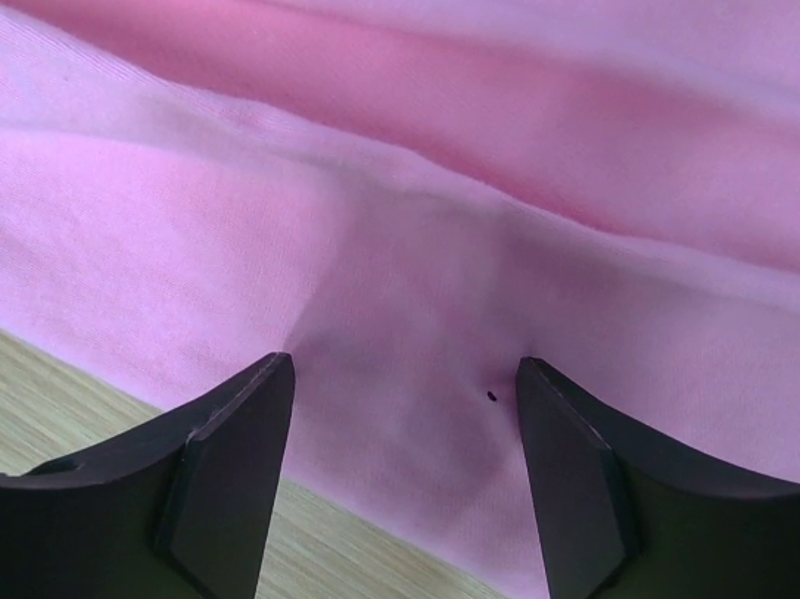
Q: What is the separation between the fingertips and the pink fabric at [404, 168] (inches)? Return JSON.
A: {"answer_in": 2.0}
